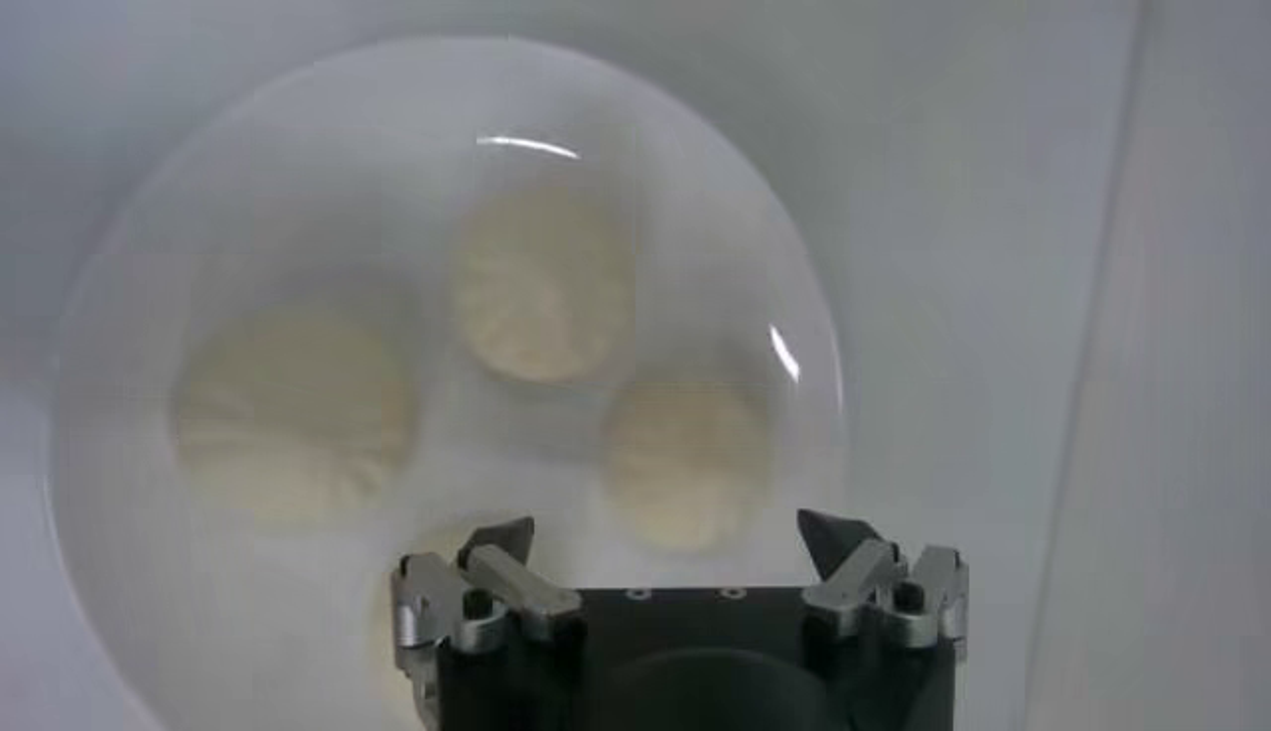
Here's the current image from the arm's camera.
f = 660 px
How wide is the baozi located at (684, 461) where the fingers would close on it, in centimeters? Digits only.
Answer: 8.1
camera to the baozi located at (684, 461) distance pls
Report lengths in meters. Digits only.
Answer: 0.311
